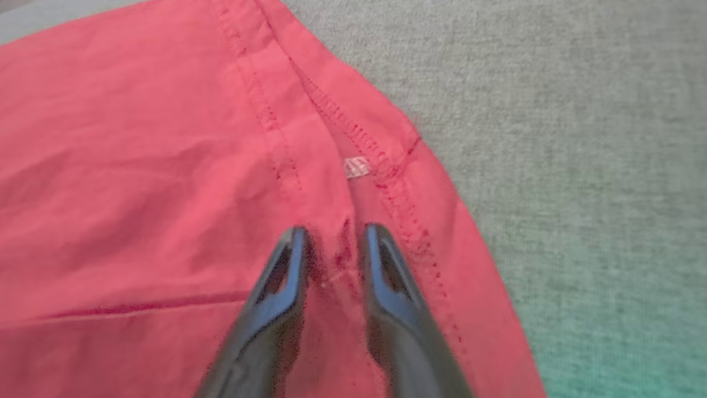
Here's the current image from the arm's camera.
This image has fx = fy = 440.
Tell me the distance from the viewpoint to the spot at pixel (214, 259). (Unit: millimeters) 104 mm
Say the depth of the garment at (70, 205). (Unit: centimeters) 10.8 cm
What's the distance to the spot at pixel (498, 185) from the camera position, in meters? 0.107 m
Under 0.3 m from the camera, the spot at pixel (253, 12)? yes
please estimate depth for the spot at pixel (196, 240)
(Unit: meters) 0.106 m
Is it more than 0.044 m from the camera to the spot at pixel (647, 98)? yes
